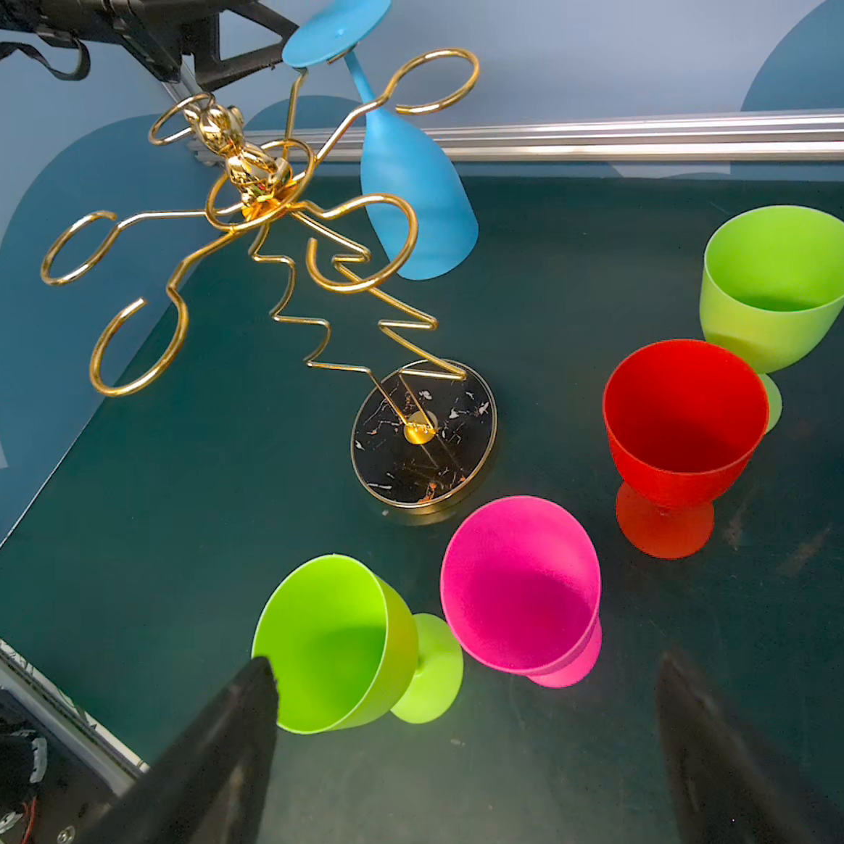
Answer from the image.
L/R offset to the green cup near <787, 258>	23.2 centimeters right
the green cup near <787, 258> depth (from camera)	33.7 centimeters
the green cup near <787, 258> above/below tool axis (wrist cam)	1.6 centimeters up
